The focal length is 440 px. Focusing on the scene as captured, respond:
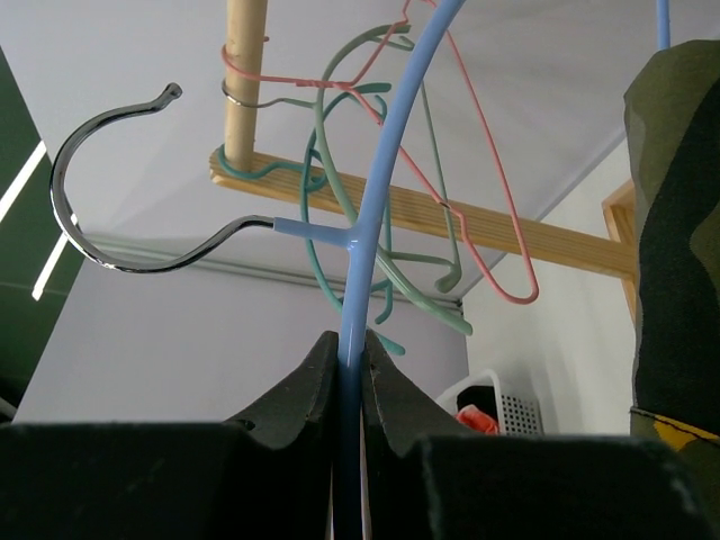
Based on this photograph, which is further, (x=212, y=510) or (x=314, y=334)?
(x=314, y=334)

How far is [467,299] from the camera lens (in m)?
1.126

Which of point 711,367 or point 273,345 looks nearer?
point 711,367

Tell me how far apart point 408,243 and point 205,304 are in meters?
0.497

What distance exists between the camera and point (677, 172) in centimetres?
16.8

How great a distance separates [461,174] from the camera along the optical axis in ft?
2.681

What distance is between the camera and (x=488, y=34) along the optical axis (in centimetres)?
59.5

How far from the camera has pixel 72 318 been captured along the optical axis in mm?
940

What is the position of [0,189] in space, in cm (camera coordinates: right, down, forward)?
(-171.0, -40.1, 207.3)

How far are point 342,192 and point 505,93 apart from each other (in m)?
0.412

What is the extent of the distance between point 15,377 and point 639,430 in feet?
13.764

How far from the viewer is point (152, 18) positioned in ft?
1.934

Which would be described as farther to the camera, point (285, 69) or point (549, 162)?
point (549, 162)

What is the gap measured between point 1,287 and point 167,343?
2.344 m

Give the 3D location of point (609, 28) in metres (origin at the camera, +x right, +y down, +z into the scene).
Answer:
(0.332, -0.327, 0.580)

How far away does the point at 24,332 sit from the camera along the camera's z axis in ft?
9.710

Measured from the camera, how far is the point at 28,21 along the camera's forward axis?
0.600 m
